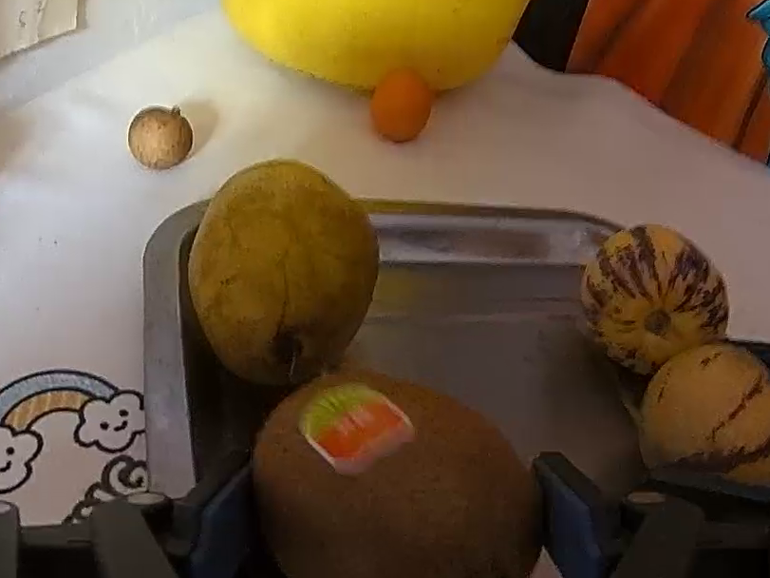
depth at the green-yellow pear at (283,270) (inches): 7
the green-yellow pear at (283,270) width estimate (inches): 2
the metal tray at (483,329) distance from lens (inches): 10
which farther the yellow bowl at (370,2) vs the small brown fruit at (161,136): yellow bowl
depth at the brown kiwi at (398,507) (inches): 5
